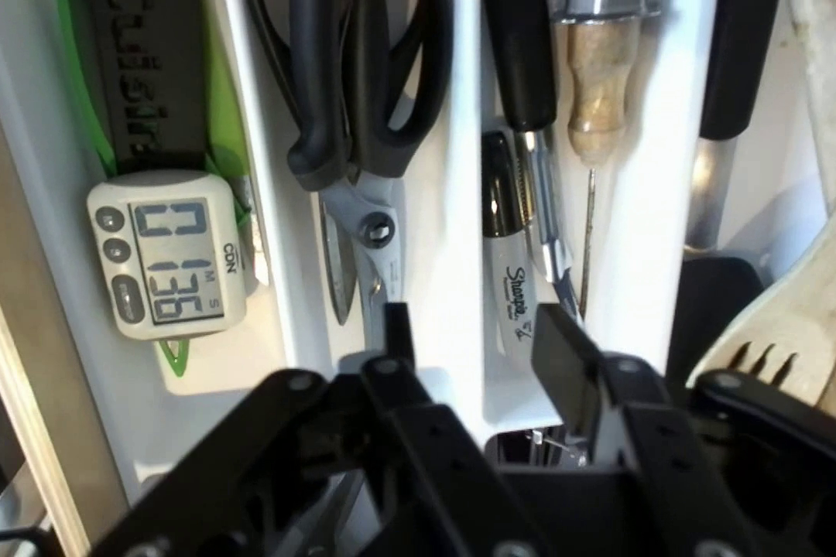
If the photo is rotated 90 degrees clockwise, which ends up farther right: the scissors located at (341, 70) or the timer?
the scissors
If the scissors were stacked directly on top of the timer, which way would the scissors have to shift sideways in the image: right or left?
left
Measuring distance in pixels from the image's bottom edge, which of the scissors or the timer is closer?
the timer
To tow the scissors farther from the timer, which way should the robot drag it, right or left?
right
